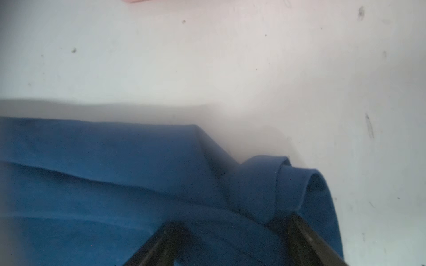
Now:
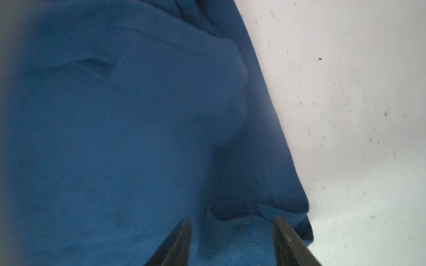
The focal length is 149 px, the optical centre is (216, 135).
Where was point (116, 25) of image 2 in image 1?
[208, 234]
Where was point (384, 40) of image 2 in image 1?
out of view
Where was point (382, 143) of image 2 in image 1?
out of view
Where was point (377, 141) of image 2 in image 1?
out of view
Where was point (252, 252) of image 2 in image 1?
out of view
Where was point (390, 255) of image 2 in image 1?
out of view
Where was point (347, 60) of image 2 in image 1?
out of view
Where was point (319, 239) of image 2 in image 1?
out of view
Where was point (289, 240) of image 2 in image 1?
on the gripper
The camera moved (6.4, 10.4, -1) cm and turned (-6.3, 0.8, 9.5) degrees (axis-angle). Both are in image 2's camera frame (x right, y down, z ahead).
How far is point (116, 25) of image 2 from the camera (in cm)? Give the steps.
In image 1: (208, 234)
Lens distortion: small, but non-square pixels can throw off triangulation
Estimated depth ~ 9.3 cm
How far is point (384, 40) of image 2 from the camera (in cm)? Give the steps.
In image 1: out of view, so can't triangulate
Estimated depth ~ 11.4 cm
